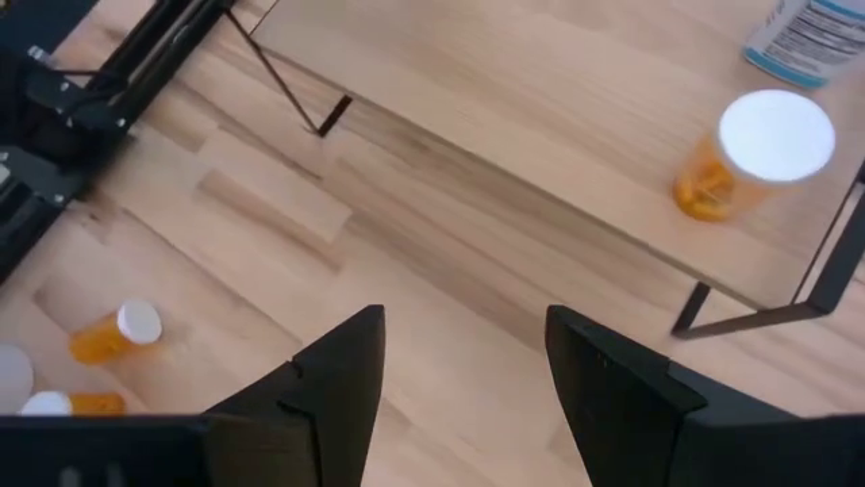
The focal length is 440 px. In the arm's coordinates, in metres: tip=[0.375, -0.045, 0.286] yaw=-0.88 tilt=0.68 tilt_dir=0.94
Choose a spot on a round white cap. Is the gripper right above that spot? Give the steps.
Round white cap: at (776, 133)
Spot straight below the gripper: (507, 363)
Gap right in the image ≈ 0.129 m
Gap up in the image ≈ 0.090 m
Image right, in the arm's axes = (cos(yaw), sin(yaw)) = (cos(-0.88), sin(-0.88)) = (0.637, -0.771)
Image up, in the arm's axes = (-sin(yaw), cos(yaw)) = (0.771, 0.637)
Move = gap right × image right + gap up × image up = 0.129 × (0.637, -0.771) + 0.090 × (0.771, 0.637) = (0.152, -0.042) m
Goal = tip + move = (0.375, -0.045) + (0.152, -0.042) = (0.527, -0.087) m
Length of the move = √(0.152² + (-0.042)²) = 0.158 m
Lined up (within 0.02 m)? 0.158 ≥ 0.02, so no
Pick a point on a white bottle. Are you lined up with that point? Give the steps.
White bottle: at (806, 45)
Spot straight below the gripper: (507, 363)
Gap right in the image ≈ 0.177 m
Gap up in the image ≈ 0.162 m
Image right, in the arm's axes = (cos(yaw), sin(yaw)) = (cos(-0.88), sin(-0.88)) = (0.637, -0.771)
Image up, in the arm's axes = (-sin(yaw), cos(yaw)) = (0.771, 0.637)
Move = gap right × image right + gap up × image up = 0.177 × (0.637, -0.771) + 0.162 × (0.771, 0.637) = (0.238, -0.033) m
Goal = tip + move = (0.375, -0.045) + (0.238, -0.033) = (0.613, -0.078) m
Length of the move = √(0.238² + (-0.033)²) = 0.240 m
Lined up (within 0.02 m)? 0.240 ≥ 0.02, so no
